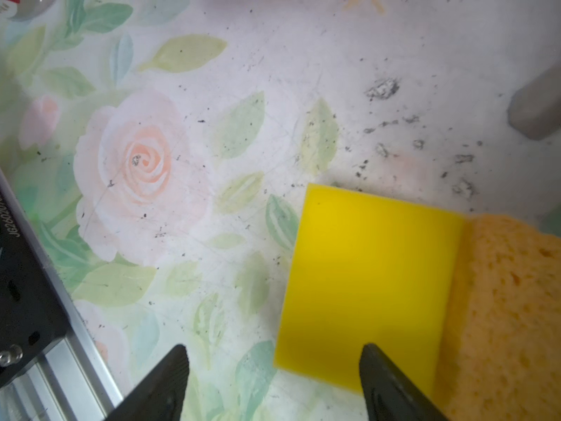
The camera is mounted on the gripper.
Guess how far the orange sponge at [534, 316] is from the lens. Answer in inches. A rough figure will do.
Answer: Approximately 4in.
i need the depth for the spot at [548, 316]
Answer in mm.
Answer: 94mm, roughly.
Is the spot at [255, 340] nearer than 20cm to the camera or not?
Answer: Yes
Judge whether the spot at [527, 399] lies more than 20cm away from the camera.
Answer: No
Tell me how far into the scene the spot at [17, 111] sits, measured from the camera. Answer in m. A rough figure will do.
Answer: Roughly 0.18m.
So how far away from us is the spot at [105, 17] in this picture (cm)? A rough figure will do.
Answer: I'd say 18cm.
